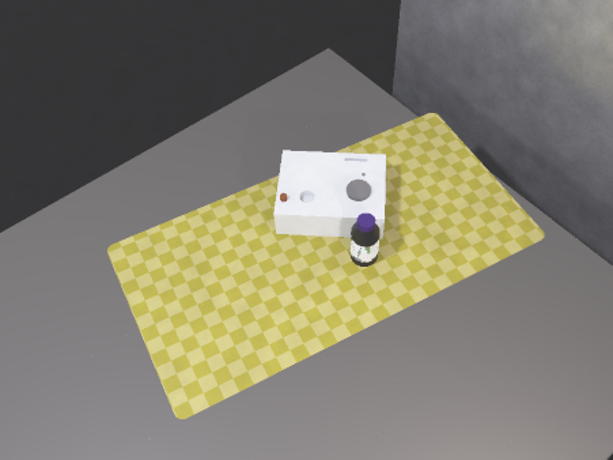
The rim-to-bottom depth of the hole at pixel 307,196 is 1.3 cm.
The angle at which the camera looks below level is 55 deg.
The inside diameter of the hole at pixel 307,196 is 2.7 cm.
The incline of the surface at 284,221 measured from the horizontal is 89 deg.
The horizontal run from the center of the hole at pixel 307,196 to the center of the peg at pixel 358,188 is 9.0 cm.
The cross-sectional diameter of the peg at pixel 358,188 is 4.3 cm.
